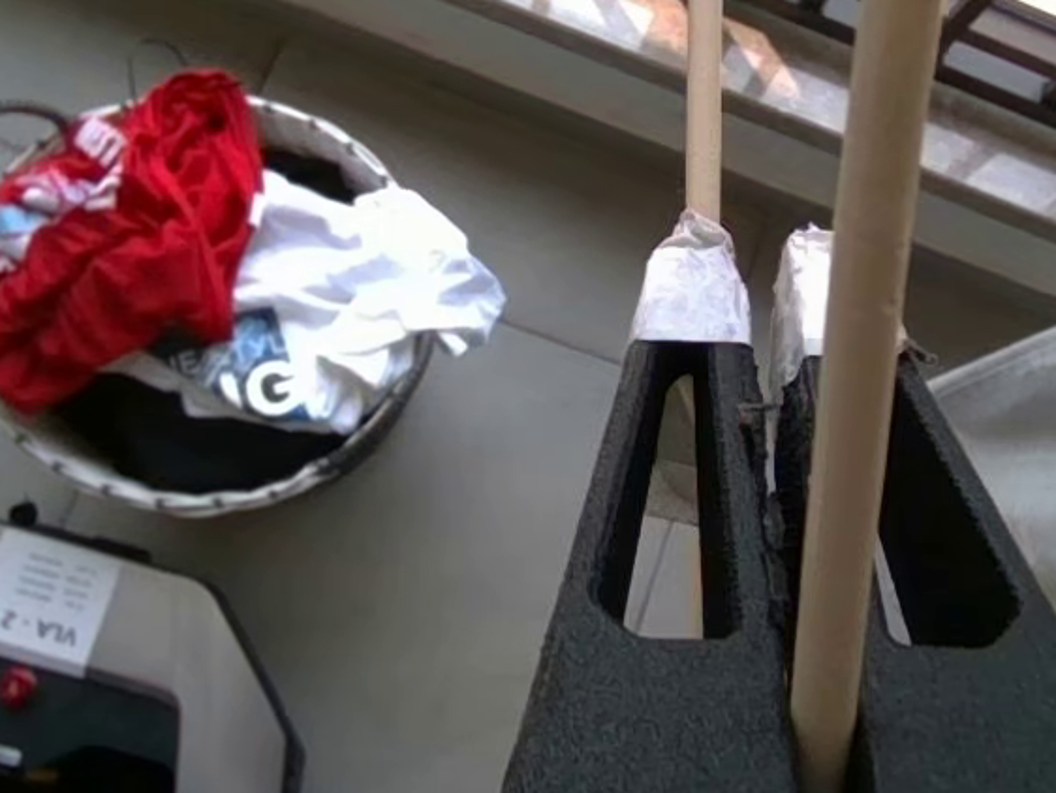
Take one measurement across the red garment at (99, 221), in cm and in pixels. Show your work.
True span ≈ 16.8 cm
Edges: (62, 147), (157, 337)
Apparent span = √((157 - 62)² + (337 - 147)²) = 212 px
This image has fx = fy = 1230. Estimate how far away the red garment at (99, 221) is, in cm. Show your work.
Distance = focal length × true span / apparent span = 1230 × 16.8 / 212 = 97.5 cm
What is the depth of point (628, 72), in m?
1.188
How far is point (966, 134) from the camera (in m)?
1.197
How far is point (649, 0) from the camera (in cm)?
116.8
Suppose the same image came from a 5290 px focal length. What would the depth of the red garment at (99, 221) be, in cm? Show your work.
Distance = focal length × true span / apparent span = 5290 × 16.8 / 212 = 419.2 cm
